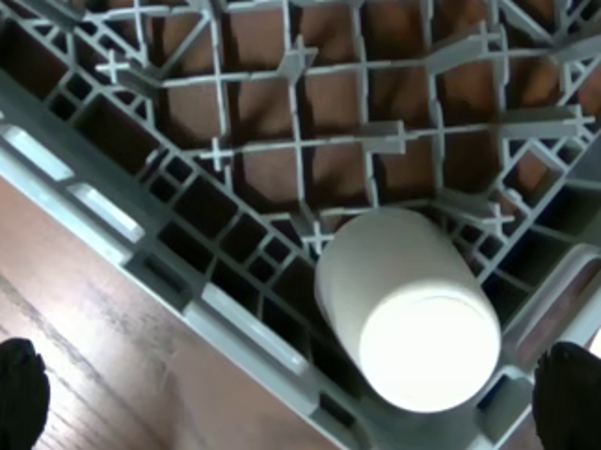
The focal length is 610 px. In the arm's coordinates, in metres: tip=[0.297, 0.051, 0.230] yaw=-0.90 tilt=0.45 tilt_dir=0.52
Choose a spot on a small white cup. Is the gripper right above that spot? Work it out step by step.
Small white cup: at (404, 304)
Going straight down, the gripper lands at: (250, 221)
Gap right in the picture ≈ 0.058 m
Gap up in the picture ≈ -0.022 m
Picture right, in the arm's axes = (cos(yaw), sin(yaw)) = (cos(-0.90), sin(-0.90)) = (0.622, -0.783)
Picture up, in the arm's axes = (-sin(yaw), cos(yaw)) = (0.783, 0.622)
Move = gap right * picture right + gap up * picture up = 0.058 * (0.622, -0.783) + (-0.022) * (0.783, 0.622) = (0.019, -0.059) m
Target = tip + move = (0.297, 0.051) + (0.019, -0.059) = (0.316, -0.008) m
Distance to move = sqrt(0.019^2 + (-0.059)^2) = 0.062 m
Lined up (within 0.02 m)? 0.062 >= 0.02, so no
